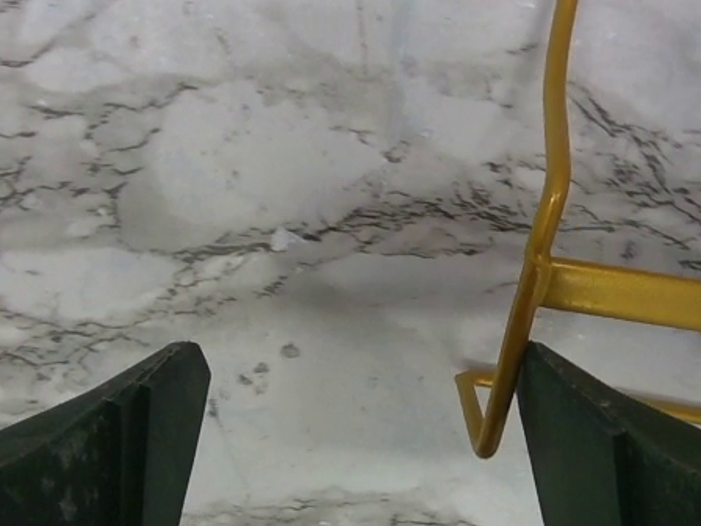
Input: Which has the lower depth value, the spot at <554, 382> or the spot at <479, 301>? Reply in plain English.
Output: The spot at <554, 382> is closer to the camera.
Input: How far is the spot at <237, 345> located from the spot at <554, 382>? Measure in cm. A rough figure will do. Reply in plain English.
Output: Best guess: 12 centimeters.
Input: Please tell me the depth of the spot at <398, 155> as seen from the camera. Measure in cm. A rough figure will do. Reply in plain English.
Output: 18 centimeters, roughly.
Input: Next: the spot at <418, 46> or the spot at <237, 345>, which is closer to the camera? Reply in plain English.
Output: The spot at <418, 46> is the nearer one.
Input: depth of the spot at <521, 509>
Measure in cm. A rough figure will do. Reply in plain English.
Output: About 21 centimeters.
